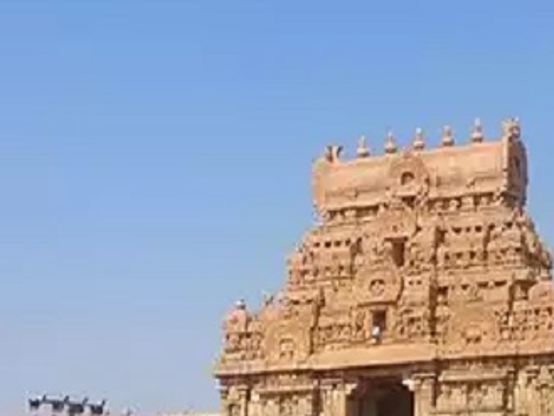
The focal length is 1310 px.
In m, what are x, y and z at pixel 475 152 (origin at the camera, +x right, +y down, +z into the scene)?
(8.98, -2.51, 58.95)

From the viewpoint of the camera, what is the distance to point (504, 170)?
57515 mm

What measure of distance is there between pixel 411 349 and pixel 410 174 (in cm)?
920

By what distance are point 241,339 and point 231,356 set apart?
0.89m

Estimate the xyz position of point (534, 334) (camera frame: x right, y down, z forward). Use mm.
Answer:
(10345, 5069, 52489)

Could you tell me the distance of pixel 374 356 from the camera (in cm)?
5523

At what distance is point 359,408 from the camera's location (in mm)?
57124

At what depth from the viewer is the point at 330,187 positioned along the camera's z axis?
61.9 m

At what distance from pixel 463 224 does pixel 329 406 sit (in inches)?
389

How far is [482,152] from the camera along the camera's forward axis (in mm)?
58724

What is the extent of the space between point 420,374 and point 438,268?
196 inches

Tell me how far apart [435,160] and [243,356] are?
12457 mm

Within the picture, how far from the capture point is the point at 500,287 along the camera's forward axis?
179 ft

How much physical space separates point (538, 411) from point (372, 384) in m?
8.17

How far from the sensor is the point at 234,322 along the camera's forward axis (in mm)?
59229

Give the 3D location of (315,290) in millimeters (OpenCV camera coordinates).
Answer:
(1734, 3684, 58447)

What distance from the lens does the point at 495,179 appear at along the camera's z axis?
189ft

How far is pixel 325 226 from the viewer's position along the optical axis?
200 ft
